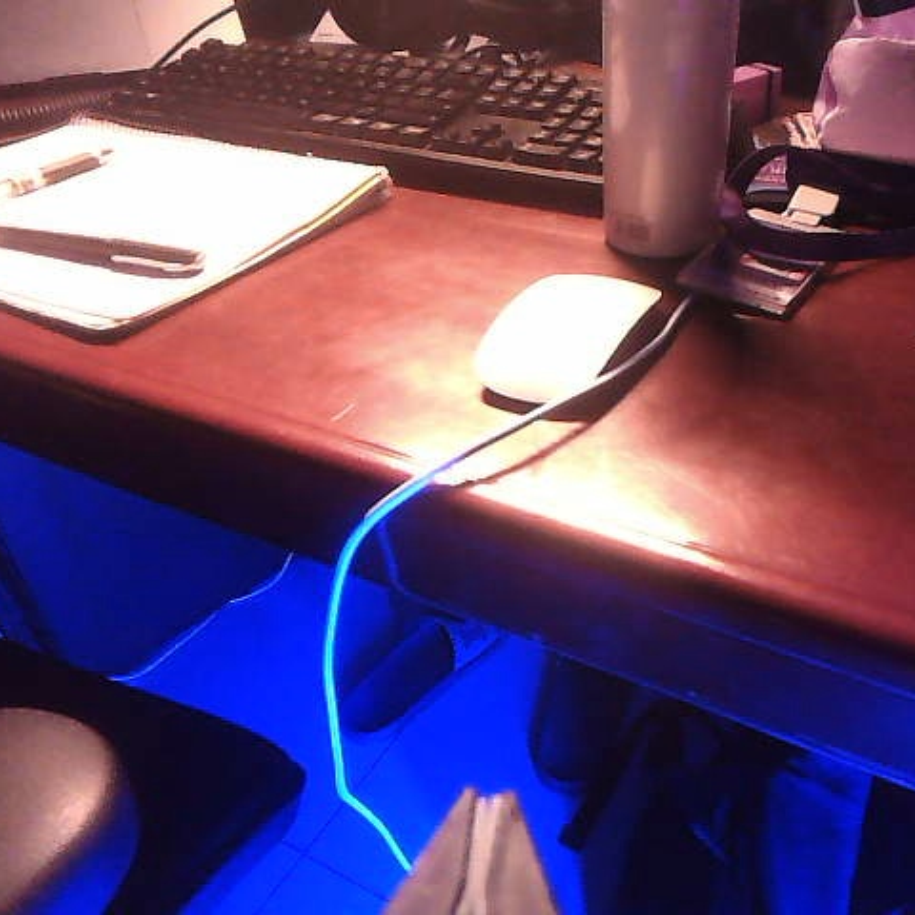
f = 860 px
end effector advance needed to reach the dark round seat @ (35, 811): 0.136 m
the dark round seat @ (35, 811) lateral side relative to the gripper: Left
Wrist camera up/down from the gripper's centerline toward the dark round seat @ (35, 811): Down
